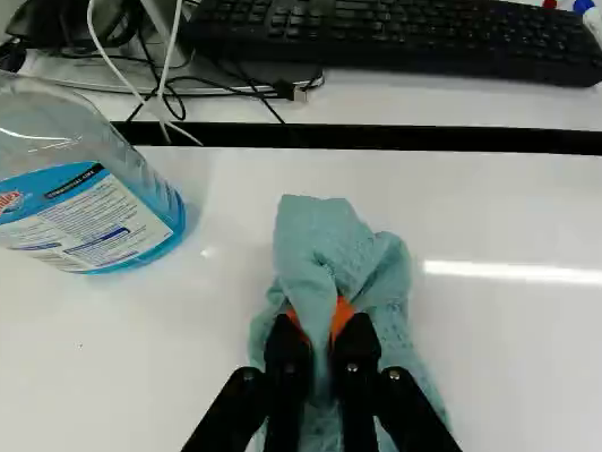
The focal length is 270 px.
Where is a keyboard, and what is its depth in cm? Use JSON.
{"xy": [362, 28], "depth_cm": 27.4}
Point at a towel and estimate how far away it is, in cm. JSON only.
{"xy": [329, 256], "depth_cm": 14.5}
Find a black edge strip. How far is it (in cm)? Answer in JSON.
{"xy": [239, 136], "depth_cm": 28.3}
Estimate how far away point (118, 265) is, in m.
0.217
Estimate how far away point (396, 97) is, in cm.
28.7
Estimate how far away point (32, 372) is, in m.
0.210
